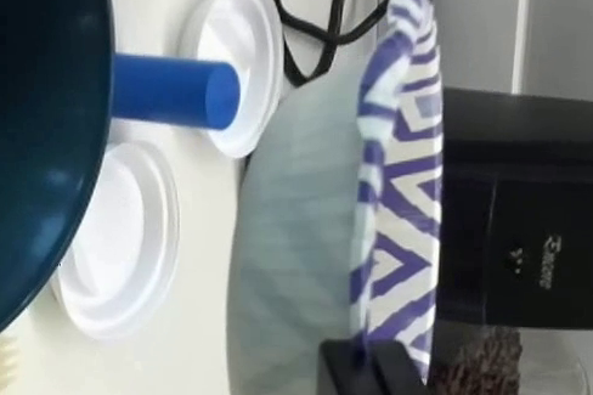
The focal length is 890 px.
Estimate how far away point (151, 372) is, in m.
0.483
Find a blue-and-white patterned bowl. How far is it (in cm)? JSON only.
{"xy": [298, 266], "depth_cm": 17.3}
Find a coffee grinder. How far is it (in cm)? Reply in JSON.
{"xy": [555, 218], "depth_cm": 45.5}
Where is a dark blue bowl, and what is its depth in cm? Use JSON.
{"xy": [20, 230], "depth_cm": 29.9}
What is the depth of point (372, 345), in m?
0.160
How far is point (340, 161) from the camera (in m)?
0.169
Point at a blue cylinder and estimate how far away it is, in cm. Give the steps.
Pixel: (167, 91)
Edges: (172, 124), (178, 59)
Span in pixels = √((178 - 172)² + (124 - 59)²) = 65 px
True span ≈ 2.7 cm
Distance from the camera = focal length · true span / span in pixels = 890 · 2.7 / 65 = 37.0 cm
